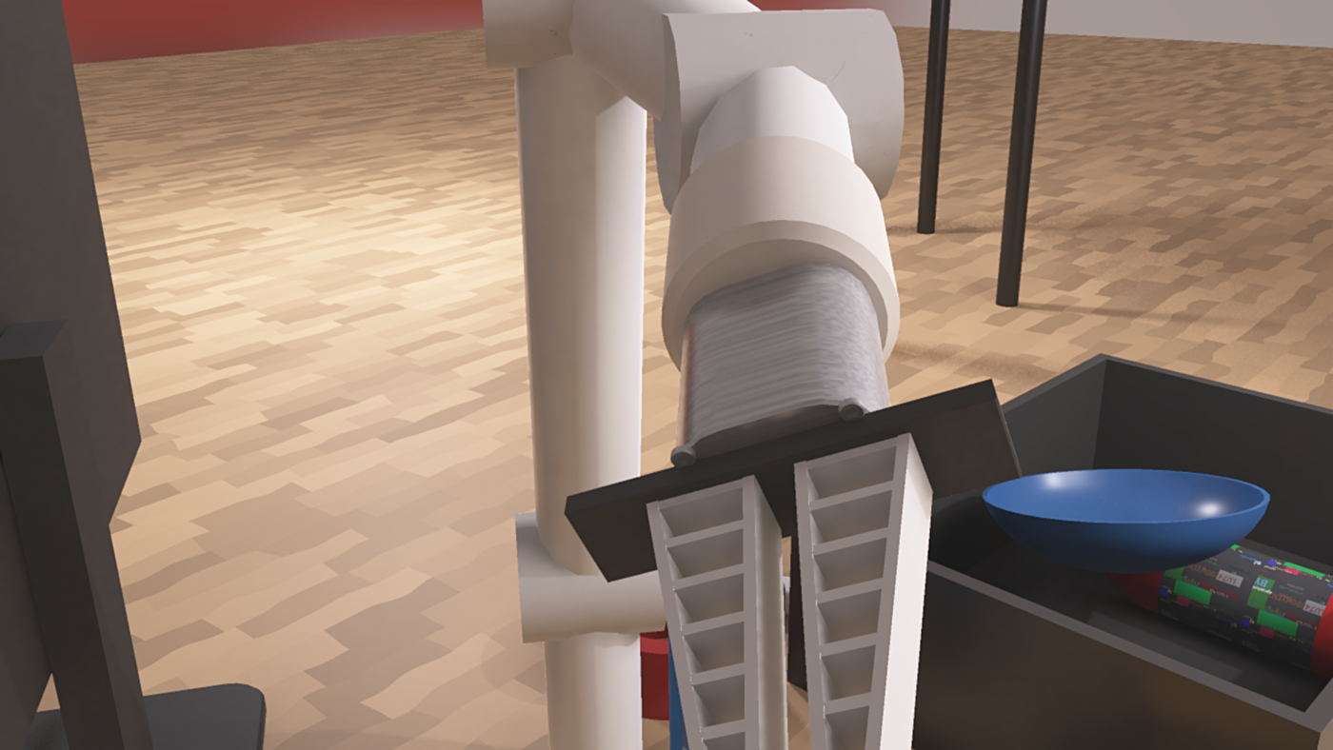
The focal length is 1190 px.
How far is the bowl at pixel column 1126, row 504 from me, looking through this camera?
1: 73 in
2: 49 in
3: 33 in
3
Any idea how far the bowl at pixel column 1126, row 504 is from point column 897, row 148?
1: 23 in
2: 14 in
1
Is it the case that point column 195, row 89 is closer to the camera than the bottle at pixel column 1246, row 603?
1: No
2: Yes
1
What's the distance from my viewpoint to point column 1170, row 376?
1: 37 in
2: 54 in
3: 78 in
1
closer to camera: point column 547, row 452 or point column 897, row 148?
1: point column 897, row 148
2: point column 547, row 452
1
Less than 220 in between the lens and point column 997, row 130?
1: Yes
2: No
1
